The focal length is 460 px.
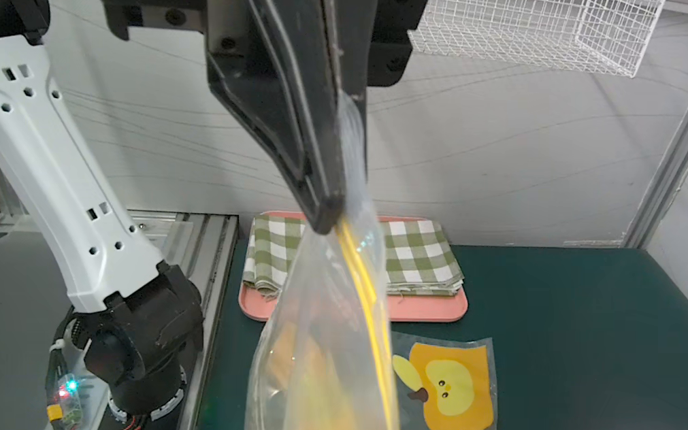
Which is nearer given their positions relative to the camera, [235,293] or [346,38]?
[346,38]

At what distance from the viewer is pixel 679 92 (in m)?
0.684

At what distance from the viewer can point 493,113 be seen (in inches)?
27.11

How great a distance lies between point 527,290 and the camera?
699 mm

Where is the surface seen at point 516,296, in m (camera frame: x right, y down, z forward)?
(0.271, 0.119, 0.684)

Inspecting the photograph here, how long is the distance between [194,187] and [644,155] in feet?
2.442

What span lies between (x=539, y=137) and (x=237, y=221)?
500mm

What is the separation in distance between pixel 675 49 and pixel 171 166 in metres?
0.775

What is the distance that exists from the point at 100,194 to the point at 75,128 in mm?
50

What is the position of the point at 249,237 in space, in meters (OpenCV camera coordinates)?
(-0.136, 0.031, 0.703)

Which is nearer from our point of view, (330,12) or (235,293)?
(330,12)

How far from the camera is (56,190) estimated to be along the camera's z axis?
1.191 feet

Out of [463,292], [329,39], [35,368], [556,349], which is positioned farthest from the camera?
[463,292]

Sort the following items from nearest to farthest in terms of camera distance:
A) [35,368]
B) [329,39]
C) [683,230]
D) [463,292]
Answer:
[329,39]
[35,368]
[463,292]
[683,230]

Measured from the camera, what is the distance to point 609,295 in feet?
2.322

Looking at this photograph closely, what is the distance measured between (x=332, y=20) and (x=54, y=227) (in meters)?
0.338

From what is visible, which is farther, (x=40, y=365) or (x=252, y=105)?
(x=40, y=365)

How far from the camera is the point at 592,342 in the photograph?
620 millimetres

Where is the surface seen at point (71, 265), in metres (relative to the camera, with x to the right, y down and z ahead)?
(-0.209, 0.037, 0.381)

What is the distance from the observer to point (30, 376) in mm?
503

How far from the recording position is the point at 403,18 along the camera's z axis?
165mm

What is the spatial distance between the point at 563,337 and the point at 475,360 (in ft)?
0.501

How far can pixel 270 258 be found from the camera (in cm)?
66.3
